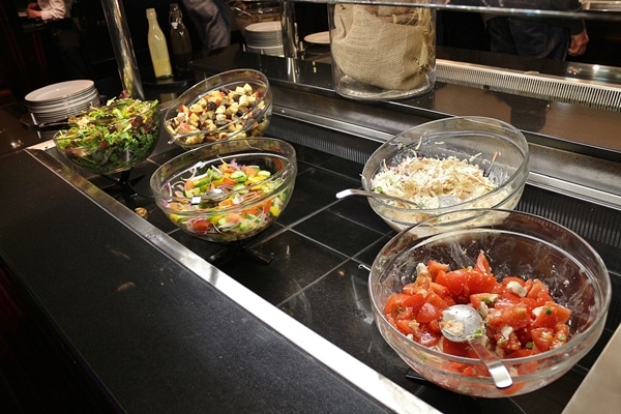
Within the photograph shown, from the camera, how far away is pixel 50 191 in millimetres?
1315

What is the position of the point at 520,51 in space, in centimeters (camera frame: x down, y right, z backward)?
(-83, 112, -277)

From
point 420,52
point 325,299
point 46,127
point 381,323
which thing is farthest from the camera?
point 46,127

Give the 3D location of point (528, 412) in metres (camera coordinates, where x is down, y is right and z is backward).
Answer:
(0.26, 0.28, -0.66)

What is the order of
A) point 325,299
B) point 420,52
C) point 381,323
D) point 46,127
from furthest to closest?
point 46,127
point 420,52
point 325,299
point 381,323

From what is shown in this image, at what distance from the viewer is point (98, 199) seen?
124 centimetres

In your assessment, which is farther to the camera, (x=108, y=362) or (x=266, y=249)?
(x=266, y=249)

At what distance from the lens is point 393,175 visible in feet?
3.52

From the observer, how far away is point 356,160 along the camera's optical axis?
1346 millimetres

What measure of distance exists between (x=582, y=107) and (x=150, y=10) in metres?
1.61

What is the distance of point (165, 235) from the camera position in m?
1.05

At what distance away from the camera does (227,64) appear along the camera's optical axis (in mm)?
1766

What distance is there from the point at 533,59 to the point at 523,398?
1.16 meters

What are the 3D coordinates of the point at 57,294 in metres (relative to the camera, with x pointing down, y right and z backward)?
(0.16, -0.45, -0.93)

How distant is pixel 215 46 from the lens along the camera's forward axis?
350 centimetres

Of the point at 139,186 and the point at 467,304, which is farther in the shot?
the point at 139,186

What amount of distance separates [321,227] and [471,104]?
0.45m

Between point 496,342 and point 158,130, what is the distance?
3.53ft

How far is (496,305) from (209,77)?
1.34 meters

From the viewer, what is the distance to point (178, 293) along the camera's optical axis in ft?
2.91

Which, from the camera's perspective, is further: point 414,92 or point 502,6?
point 414,92

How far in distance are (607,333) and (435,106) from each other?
2.03ft

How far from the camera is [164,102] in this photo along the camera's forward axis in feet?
5.97
